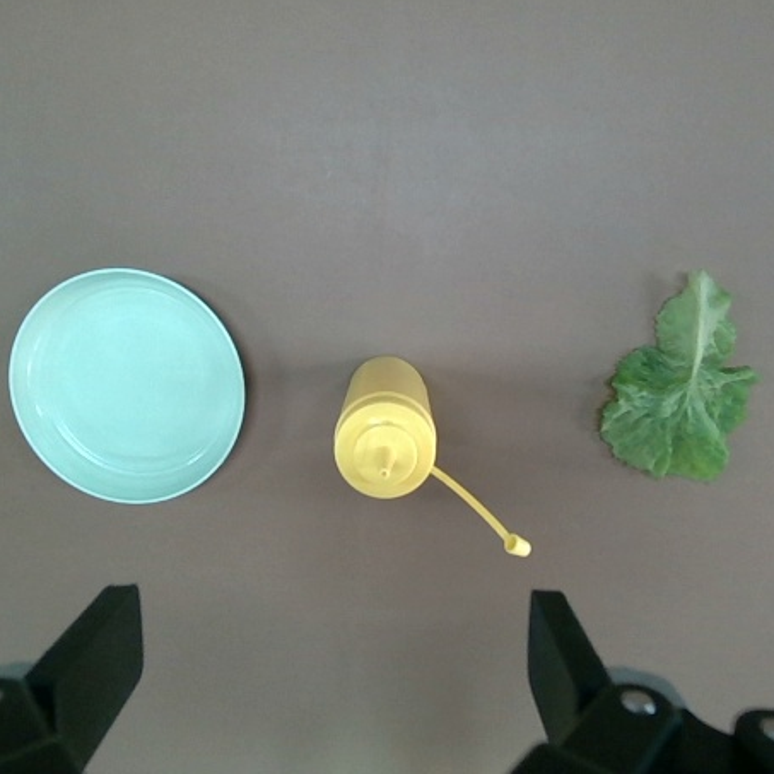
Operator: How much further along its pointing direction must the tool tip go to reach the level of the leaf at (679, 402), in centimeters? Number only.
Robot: 36.9
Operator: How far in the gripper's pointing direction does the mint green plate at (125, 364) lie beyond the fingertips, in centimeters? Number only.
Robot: 40.0
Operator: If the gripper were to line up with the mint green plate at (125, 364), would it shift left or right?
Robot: left
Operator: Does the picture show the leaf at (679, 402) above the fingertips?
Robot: yes
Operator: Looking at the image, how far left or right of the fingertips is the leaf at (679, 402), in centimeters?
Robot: 25.2 to the right
